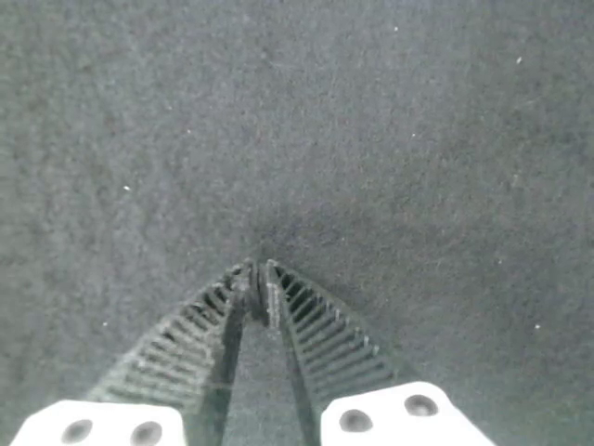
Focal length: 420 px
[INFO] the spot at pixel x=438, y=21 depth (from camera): 119 millimetres
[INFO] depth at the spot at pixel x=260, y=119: 123 millimetres
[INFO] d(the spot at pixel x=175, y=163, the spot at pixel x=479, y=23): 96 millimetres
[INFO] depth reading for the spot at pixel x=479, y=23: 120 millimetres
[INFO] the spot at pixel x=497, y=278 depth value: 133 millimetres
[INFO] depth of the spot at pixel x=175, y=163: 125 millimetres
